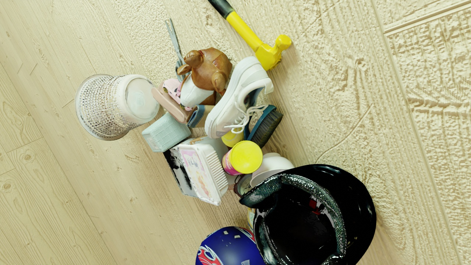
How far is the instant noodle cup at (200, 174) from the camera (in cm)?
91.3
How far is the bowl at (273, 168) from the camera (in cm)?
80.9
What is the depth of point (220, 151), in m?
0.970
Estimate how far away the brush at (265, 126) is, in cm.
79.3
